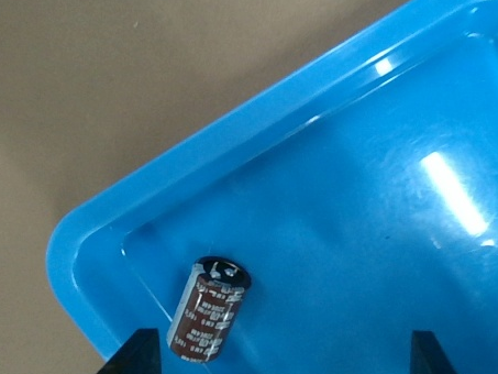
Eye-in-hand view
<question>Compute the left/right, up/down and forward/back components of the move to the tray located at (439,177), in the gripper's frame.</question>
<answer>Right: 7.4 cm / up: 6.5 cm / forward: 5.5 cm</answer>
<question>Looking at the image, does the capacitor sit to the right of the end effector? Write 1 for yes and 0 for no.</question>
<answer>0</answer>
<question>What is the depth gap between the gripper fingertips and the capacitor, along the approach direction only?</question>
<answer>3.8 cm</answer>
